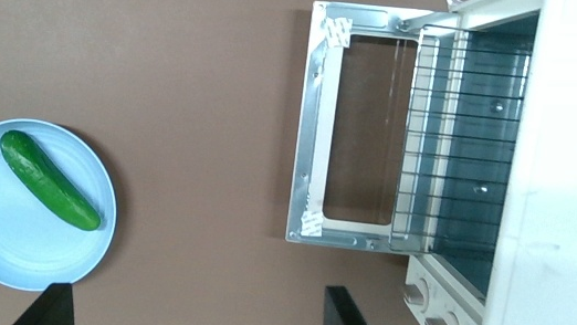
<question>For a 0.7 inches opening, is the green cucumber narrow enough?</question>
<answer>nope</answer>
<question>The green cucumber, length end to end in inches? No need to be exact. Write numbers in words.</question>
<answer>six inches</answer>
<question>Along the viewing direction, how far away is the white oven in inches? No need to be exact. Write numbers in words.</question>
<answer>nineteen inches</answer>
